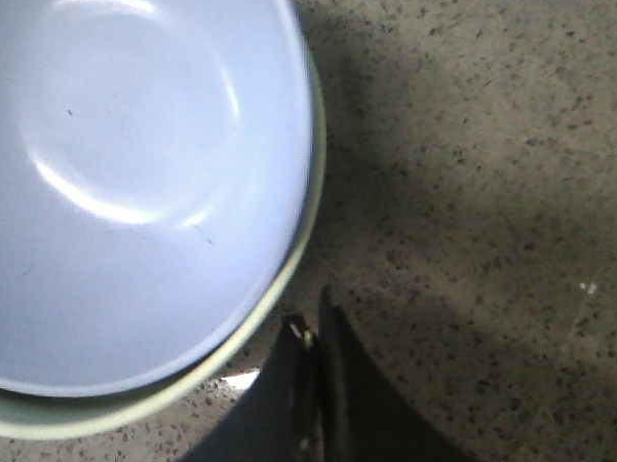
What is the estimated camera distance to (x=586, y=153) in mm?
160

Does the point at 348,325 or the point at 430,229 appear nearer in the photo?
the point at 348,325

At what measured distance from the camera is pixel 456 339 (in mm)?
156

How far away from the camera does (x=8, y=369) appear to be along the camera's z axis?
12.6 cm

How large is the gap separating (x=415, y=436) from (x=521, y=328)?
0.099 metres

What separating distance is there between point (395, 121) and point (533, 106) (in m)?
0.044

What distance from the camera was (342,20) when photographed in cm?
18.0

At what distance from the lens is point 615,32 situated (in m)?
0.164

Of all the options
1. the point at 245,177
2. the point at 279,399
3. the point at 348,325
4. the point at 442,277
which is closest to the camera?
the point at 279,399

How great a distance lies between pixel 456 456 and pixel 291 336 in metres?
0.043

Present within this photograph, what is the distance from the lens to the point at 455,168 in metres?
0.165

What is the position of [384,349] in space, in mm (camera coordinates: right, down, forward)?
(24, 37, 159)

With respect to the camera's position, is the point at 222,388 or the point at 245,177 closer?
the point at 245,177

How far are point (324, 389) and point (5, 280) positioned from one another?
0.103m

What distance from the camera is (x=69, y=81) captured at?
15.5 cm

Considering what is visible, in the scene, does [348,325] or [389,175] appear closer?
[348,325]

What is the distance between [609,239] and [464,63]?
72 millimetres

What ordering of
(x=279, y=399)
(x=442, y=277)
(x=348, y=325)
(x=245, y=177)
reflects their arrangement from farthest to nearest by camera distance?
(x=442, y=277)
(x=245, y=177)
(x=348, y=325)
(x=279, y=399)

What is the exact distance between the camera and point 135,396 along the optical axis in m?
0.117

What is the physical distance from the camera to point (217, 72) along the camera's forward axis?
0.139 meters

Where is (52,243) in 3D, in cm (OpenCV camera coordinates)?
(-7.7, 0.4, 15.3)

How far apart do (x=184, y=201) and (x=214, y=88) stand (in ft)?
0.113

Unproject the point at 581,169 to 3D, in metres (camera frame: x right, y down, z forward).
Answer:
(0.085, -0.019, 0.159)
